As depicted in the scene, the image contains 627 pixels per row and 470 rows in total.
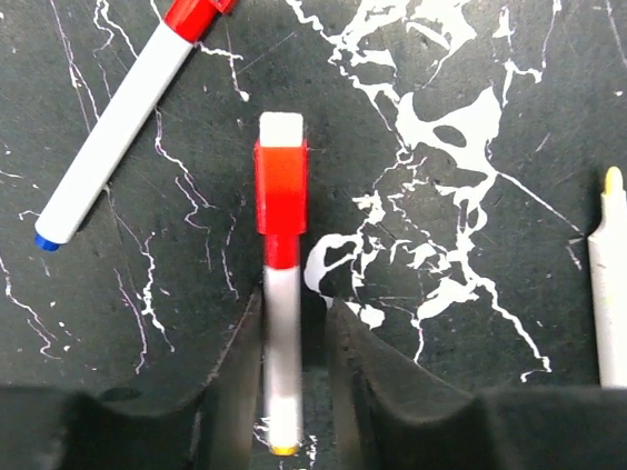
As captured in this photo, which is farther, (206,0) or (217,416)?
(206,0)

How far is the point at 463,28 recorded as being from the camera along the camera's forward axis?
0.398ft

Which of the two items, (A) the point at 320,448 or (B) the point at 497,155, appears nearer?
(B) the point at 497,155

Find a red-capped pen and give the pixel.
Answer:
(284,346)

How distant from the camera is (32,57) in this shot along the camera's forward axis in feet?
0.40

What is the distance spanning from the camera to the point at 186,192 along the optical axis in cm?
13.6

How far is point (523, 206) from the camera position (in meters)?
0.14

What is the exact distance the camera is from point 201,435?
0.06 metres

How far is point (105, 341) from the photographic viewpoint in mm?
154

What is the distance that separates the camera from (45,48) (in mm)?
121

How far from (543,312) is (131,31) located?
144 millimetres

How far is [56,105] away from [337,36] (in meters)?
0.08

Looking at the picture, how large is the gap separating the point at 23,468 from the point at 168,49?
0.11m

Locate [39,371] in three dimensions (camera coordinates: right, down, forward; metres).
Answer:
(-0.093, 0.047, 0.158)

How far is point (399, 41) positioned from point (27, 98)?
98mm

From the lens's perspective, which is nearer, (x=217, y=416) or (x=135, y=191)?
(x=217, y=416)

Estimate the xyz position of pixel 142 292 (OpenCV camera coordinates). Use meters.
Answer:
(-0.053, 0.018, 0.148)

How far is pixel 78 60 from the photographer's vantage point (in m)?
0.12
